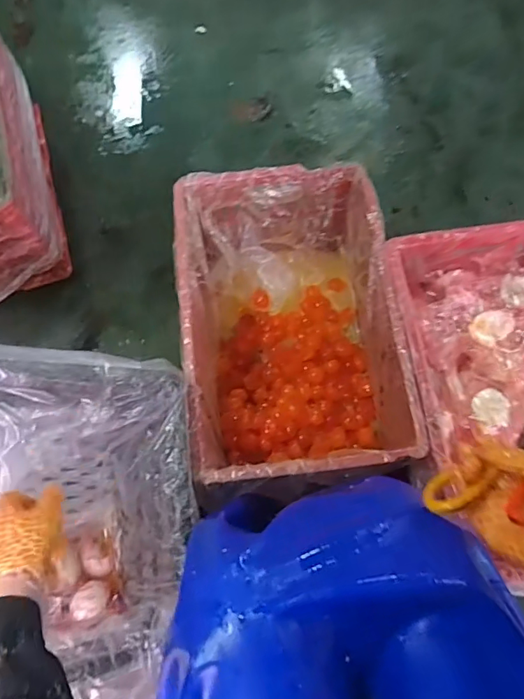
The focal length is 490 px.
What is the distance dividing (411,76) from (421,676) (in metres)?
1.12

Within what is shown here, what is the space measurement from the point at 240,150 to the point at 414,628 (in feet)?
2.94

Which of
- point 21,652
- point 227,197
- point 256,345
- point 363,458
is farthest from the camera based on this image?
point 256,345

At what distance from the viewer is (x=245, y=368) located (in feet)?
2.74

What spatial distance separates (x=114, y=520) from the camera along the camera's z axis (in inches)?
27.35

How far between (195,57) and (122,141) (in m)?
0.27

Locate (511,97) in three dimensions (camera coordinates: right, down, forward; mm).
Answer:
(530, -534, 1037)

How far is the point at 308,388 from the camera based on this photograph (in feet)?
2.71

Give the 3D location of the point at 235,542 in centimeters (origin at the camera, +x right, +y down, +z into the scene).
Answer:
(-2.3, 16.8, 42.5)

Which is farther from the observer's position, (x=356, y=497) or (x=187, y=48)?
(x=187, y=48)

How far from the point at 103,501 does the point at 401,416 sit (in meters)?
0.43

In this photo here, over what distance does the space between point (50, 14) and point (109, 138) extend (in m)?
0.37

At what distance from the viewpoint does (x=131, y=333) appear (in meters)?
0.93

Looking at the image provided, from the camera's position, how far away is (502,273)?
72.2cm

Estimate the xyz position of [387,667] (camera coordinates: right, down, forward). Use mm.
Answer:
(109, 277, 425)

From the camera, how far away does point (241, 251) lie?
0.83 m

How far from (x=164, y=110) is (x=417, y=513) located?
992 millimetres

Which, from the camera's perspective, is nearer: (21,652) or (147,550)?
(21,652)

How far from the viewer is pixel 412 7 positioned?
1.10 m

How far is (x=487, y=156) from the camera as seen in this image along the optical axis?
0.97 meters

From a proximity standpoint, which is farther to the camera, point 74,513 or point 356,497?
point 74,513

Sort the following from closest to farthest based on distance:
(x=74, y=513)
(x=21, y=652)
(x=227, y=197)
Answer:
(x=21, y=652) < (x=74, y=513) < (x=227, y=197)

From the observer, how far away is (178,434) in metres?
0.59
